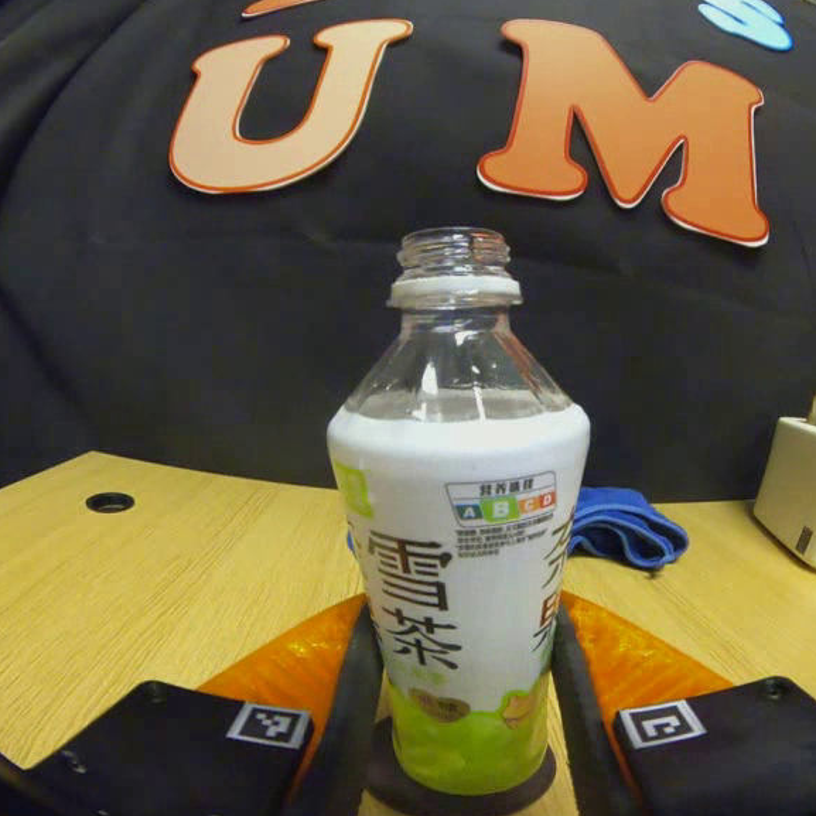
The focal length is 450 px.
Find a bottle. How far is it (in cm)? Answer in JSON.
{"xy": [457, 427], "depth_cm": 8.1}
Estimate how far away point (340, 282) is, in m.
0.45
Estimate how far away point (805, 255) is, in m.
0.45
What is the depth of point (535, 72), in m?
0.40
